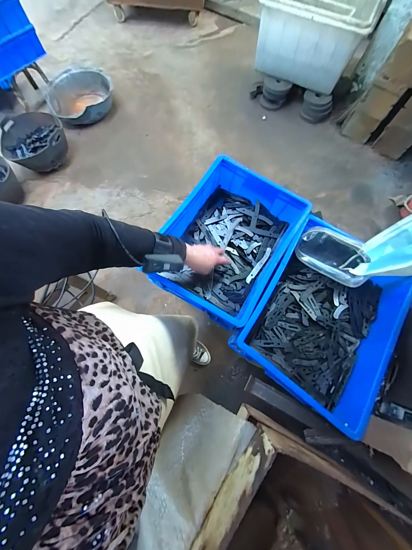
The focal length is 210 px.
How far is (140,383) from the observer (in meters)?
0.248

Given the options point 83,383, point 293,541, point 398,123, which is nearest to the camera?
point 83,383

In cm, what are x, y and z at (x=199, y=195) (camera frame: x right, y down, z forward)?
(-1.9, -22.1, 58.1)

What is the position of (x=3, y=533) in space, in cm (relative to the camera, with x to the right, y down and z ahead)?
(-12.3, 15.7, 12.7)

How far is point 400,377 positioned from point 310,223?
423 millimetres

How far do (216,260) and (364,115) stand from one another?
5.940ft

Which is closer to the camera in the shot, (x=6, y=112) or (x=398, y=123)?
(x=398, y=123)

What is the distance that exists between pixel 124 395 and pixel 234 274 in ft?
1.506

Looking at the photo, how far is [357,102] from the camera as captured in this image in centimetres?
146.0

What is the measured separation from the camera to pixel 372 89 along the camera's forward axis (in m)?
1.372

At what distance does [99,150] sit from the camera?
162.5cm

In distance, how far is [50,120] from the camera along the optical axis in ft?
4.665

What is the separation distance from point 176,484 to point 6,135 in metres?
2.161

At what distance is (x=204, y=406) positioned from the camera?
1.896 ft

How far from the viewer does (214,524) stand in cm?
36.6

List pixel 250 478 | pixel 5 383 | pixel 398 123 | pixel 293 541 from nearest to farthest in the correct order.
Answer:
1. pixel 5 383
2. pixel 250 478
3. pixel 293 541
4. pixel 398 123

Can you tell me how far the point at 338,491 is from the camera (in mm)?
467

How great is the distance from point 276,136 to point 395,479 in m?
1.958

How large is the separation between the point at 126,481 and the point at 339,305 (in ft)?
1.902

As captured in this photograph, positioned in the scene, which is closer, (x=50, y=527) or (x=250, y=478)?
(x=50, y=527)

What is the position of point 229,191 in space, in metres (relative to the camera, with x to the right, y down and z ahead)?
(0.078, -0.276, 0.698)

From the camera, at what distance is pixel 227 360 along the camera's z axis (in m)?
1.176

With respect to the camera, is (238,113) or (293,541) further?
(238,113)
